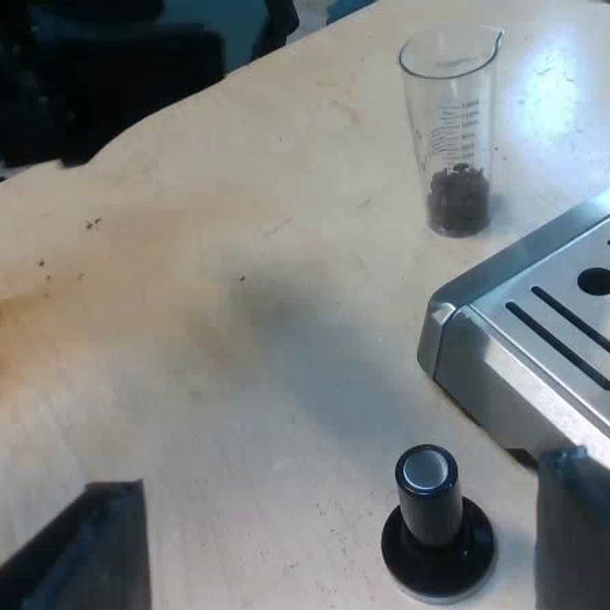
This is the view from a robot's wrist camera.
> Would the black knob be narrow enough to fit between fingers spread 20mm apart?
no
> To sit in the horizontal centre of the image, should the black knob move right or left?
left
